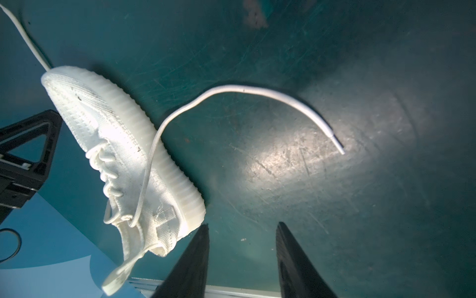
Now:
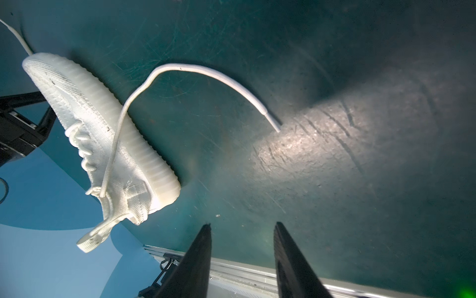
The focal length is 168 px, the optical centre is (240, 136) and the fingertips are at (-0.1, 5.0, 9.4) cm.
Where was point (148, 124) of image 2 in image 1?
[180, 144]
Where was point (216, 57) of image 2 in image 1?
[286, 81]
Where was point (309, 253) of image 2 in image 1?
[348, 274]
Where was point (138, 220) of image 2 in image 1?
[166, 251]
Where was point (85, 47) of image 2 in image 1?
[121, 63]
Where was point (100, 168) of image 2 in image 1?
[127, 193]
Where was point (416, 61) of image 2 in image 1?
out of view
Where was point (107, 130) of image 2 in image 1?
[137, 150]
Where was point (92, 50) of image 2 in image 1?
[131, 66]
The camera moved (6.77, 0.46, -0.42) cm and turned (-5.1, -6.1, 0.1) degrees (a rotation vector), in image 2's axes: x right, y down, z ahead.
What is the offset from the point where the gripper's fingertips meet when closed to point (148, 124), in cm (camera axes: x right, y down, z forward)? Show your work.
Same point in image 1: (180, 144)
Lens distortion: small
Corrected for the turn = (180, 144) rotated by (5.1, 6.1, -0.1) degrees = (200, 129)
Disparity in x = 200 - 148 = 52 px
Pixels from centre = 200 - 240 = -40 px
Depth = (focal length · move right - pixels from centre · move ahead) / disparity = (168 · 6.77 - (-40) · (-0.42)) / 52 = (1137.36 - 16.8) / 52 = 1120.56 / 52 = 21.5 cm
Right of the camera ≈ -11.9 cm
Down from the camera ≈ -1.4 cm
Offset = (right, down, depth) - fingertips = (-11.9, -1.4, 21.5) - (-0.1, 5.0, 9.4) = (-11.8, -6.4, 12.1) cm
Is that point where the fingertips would close? no
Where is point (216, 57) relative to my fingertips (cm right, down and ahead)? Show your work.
Same point in image 1: (286, 81)
Lens distortion: small
Corrected for the turn = (286, 81) rotated by (5.1, 6.1, -0.1) degrees = (308, 61)
Disparity in x = 308 - 216 = 92 px
Pixels from centre = 308 - 240 = 68 px
Depth = (focal length · move right - pixels from centre · move ahead) / disparity = (168 · 6.77 - 68 · (-0.42)) / 92 = (1137.36 - (-28.56)) / 92 = 1165.92 / 92 = 12.7 cm
Right of the camera ≈ -1.8 cm
Down from the camera ≈ -5.6 cm
Offset = (right, down, depth) - fingertips = (-1.8, -5.6, 12.7) - (-0.1, 5.0, 9.4) = (-1.7, -10.6, 3.3) cm
Is that point where the fingertips would close? no
